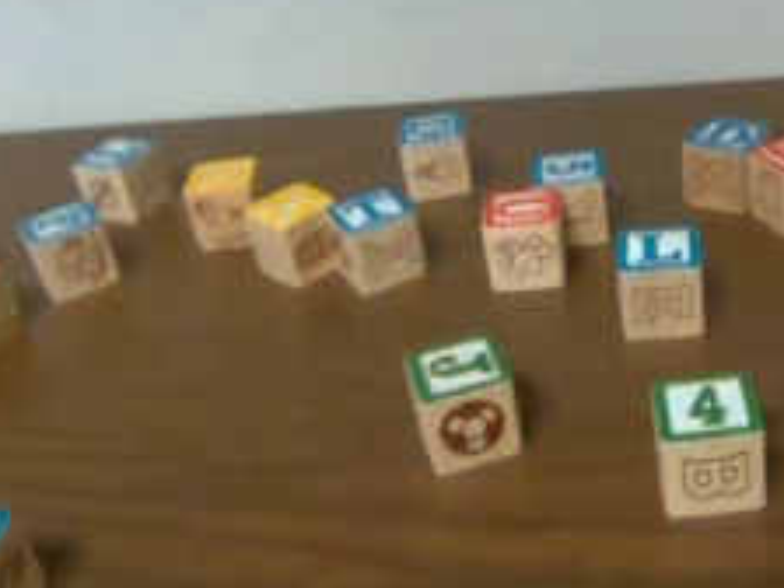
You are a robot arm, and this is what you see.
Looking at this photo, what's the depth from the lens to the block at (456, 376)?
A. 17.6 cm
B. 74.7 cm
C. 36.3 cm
C
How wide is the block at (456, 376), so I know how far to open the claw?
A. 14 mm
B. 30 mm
B
